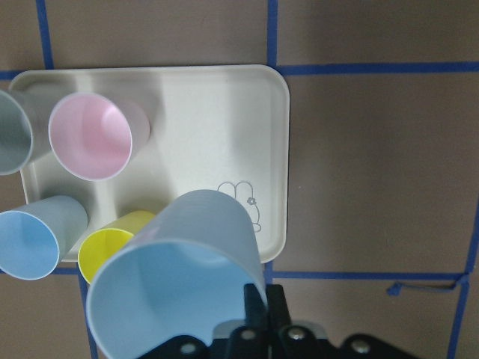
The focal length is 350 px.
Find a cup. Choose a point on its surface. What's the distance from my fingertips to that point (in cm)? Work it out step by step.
Where the fingertips would meet: pixel (268, 305), depth ~ 16.0 cm
Cup: pixel (39, 231), depth ~ 38.1 cm
Ahead = object depth - fingertip depth = 38.1 - 16.0 = 22.1 cm
Right of the fingertips ~ -23.5 cm
Down from the fingertips ~ -0.2 cm
Straight-line distance = sqrt(ahead**2 + right**2 + down**2) = sqrt(22.1**2 + (-23.5)**2 + (-0.2)**2) = 32.3 cm
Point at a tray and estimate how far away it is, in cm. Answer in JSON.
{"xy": [218, 119], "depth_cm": 38.3}
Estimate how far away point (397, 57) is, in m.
0.355
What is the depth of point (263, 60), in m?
0.364
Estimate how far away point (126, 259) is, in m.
0.169
